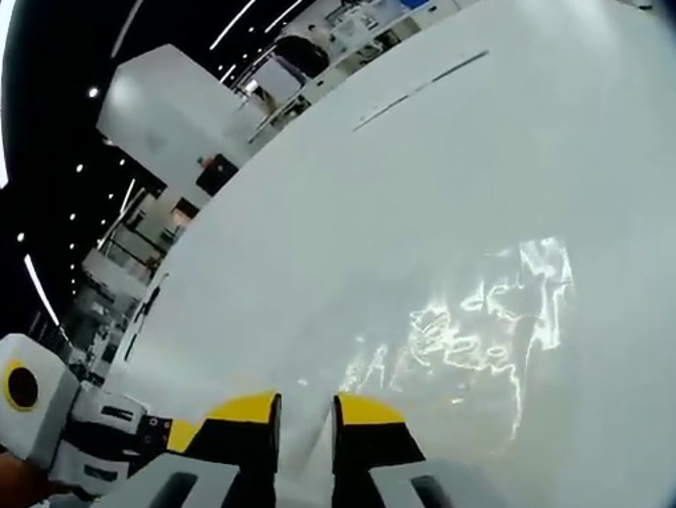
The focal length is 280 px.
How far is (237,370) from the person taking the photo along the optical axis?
10.94 inches

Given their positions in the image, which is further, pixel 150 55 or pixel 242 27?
pixel 242 27

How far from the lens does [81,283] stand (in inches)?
155.27

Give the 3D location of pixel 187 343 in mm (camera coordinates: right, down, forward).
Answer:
(-262, 160, 427)

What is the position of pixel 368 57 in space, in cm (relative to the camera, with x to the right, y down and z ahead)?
(53.7, -285.6, 335.8)

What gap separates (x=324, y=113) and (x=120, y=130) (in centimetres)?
290.6

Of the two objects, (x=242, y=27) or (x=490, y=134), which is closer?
(x=490, y=134)

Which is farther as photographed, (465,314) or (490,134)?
(490,134)

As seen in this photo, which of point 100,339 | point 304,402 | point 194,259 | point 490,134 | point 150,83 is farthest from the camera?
point 100,339

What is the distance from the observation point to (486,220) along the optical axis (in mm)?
182

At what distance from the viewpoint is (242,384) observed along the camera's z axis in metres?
0.255

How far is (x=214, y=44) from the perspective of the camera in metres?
3.610

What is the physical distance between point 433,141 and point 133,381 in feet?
2.900

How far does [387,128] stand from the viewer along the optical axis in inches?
15.55

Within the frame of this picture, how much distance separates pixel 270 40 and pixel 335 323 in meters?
6.163

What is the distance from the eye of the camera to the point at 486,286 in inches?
6.06

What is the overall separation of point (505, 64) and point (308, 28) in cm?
587.1

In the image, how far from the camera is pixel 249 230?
1.809ft

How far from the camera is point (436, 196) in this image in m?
0.234

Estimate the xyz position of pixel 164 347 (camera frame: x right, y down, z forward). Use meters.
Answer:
(-0.392, 0.215, 0.524)

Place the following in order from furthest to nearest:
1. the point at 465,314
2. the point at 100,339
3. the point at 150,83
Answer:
1. the point at 100,339
2. the point at 150,83
3. the point at 465,314

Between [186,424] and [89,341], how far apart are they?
6.190 metres

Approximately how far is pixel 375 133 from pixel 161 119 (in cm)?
274.5
